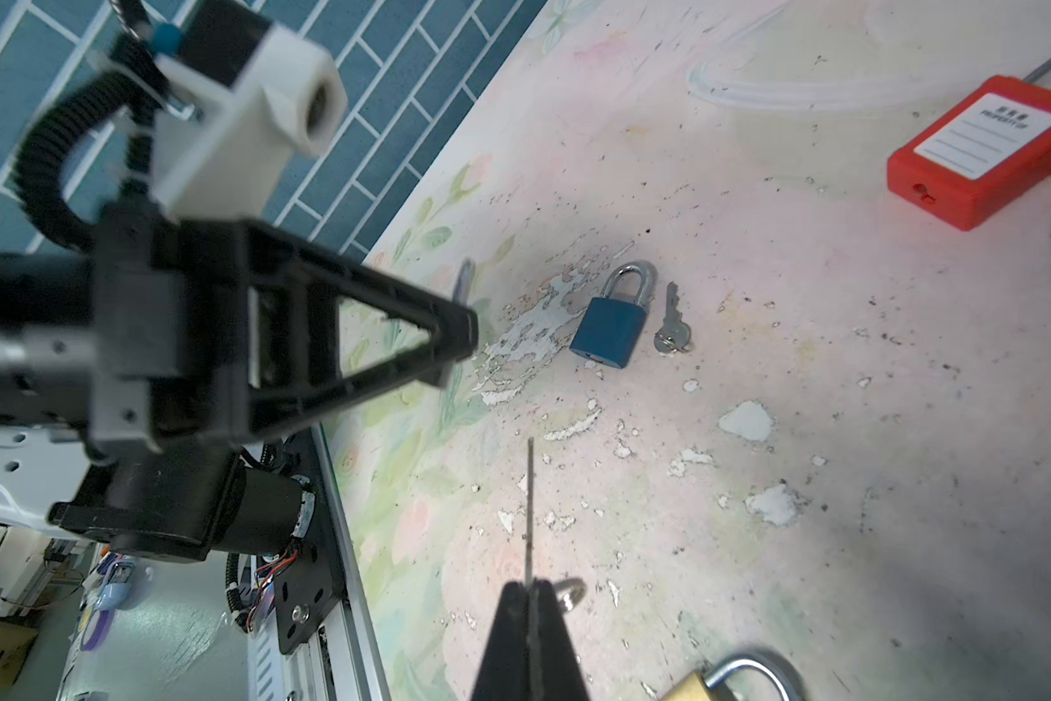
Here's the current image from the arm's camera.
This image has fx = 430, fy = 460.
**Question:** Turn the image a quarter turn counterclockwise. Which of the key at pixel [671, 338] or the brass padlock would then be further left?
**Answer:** The key.

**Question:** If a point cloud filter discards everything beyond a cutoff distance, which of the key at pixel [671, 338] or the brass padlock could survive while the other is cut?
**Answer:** The brass padlock.

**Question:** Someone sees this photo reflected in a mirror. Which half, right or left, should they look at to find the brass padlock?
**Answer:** Left.

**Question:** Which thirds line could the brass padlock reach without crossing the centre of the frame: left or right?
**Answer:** Right.

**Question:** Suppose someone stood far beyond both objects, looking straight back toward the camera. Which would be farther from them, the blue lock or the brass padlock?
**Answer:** The brass padlock.

